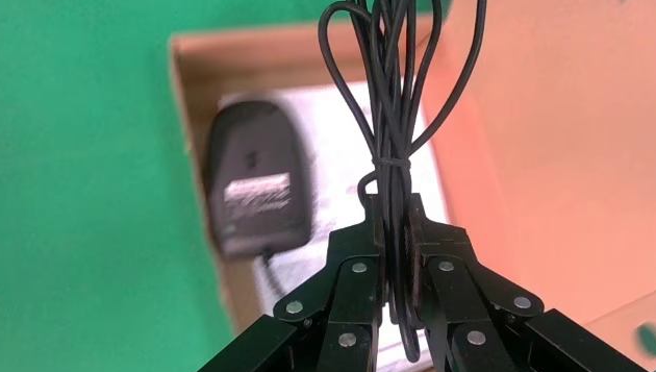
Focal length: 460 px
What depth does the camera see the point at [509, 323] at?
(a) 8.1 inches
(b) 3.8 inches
(b)
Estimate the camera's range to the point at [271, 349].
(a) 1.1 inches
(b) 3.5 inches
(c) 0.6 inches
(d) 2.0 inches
(b)
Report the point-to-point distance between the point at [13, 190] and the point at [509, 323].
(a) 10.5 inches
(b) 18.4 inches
(a)
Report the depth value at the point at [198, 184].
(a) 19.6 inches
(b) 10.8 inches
(b)
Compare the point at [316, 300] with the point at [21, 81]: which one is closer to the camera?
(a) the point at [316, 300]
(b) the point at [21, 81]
(a)
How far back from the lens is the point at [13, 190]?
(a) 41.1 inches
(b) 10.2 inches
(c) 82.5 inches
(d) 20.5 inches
(b)
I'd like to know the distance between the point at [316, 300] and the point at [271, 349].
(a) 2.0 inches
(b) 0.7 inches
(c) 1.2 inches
(b)
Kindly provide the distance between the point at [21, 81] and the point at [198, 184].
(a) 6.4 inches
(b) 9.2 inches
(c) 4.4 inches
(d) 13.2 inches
(c)
